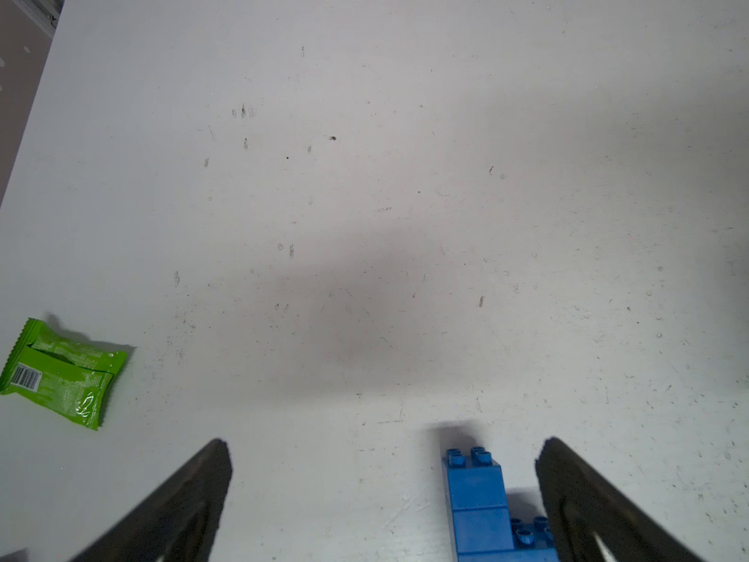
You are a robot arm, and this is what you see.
Input: The white barcode label at (26, 377), relative to the gripper: left side or right side?
Output: Left.
Input: From the gripper's perspective, how far above or below its aim is the blue lego at (491, 537)?
Output: Down: 11.0 cm.
Input: left or right of the gripper, the blue lego at (491, 537)?
Output: Right.
Input: Tell the distance of the fingers tips to the green packet at (57, 371).
Output: ~27.4 cm.
